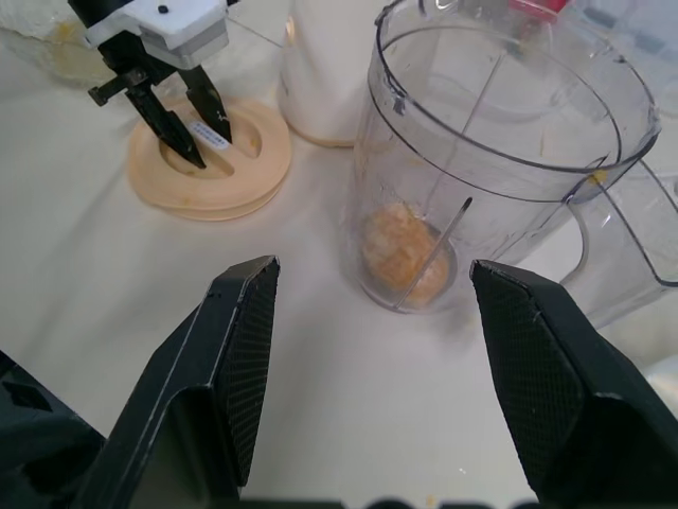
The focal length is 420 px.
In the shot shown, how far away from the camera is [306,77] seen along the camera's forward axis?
1.101ft

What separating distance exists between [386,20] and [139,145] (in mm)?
238

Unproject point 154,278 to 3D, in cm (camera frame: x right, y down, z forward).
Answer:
(-12.8, 1.7, 29.8)

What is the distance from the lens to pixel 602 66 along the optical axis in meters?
0.19

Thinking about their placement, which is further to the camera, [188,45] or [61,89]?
[61,89]

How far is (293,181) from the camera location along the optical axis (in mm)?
365

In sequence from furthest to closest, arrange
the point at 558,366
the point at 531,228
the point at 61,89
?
the point at 61,89, the point at 531,228, the point at 558,366

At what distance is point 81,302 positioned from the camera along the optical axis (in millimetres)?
281

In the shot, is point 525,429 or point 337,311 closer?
point 525,429

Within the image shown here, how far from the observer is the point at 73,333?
270mm

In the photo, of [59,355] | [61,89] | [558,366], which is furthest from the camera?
[61,89]

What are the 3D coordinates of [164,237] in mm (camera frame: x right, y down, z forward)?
(-128, -13, 317)

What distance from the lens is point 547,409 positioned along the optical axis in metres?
0.07

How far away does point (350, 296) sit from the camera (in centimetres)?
31.1

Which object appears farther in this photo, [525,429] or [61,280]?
[61,280]

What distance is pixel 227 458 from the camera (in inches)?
2.50

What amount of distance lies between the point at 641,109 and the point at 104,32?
26.3 centimetres

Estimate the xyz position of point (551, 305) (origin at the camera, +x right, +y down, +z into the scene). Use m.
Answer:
(0.037, 0.009, 0.070)

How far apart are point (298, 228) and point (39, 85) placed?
0.897 ft

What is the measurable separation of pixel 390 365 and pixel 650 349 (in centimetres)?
21.0

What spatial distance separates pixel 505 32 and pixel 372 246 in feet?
0.45

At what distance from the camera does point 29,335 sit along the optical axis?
0.873 ft

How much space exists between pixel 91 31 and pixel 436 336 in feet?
0.93
